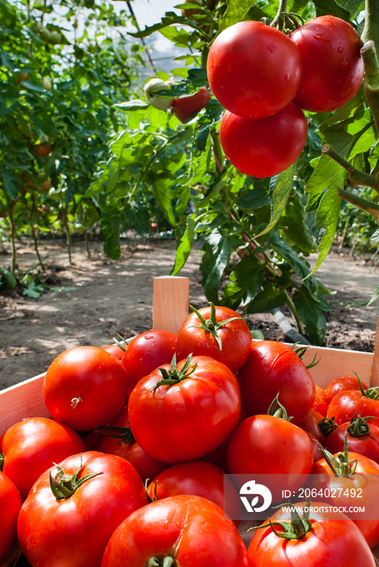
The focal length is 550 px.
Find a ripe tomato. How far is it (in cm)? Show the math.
Pixel: (177, 537)
Edge pixels: (109, 540), (239, 534)
Apparent size = sqrt((239 - 109)^2 + (540 - 534)^2) = 130 px
True size ≈ 8.0 cm
Depth = focal length * true size / apparent size = 550 * 8.0 / 130 = 33.8 cm
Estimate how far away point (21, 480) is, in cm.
47.3
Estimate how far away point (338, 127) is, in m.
0.422
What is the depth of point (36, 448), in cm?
47.4
